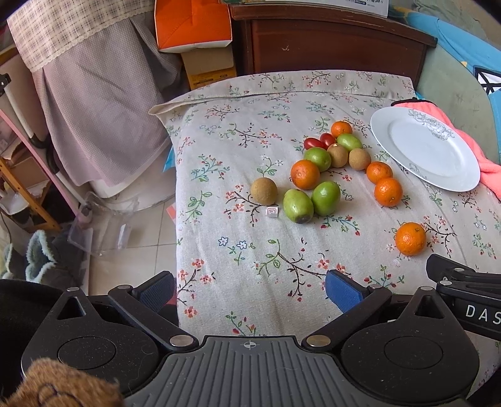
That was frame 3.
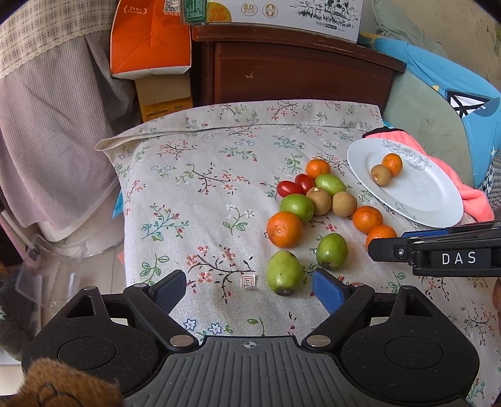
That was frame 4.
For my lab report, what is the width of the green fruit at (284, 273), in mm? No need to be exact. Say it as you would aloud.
twenty-eight millimetres
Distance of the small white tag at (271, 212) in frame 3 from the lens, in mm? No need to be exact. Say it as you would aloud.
two hundred thirty-five millimetres
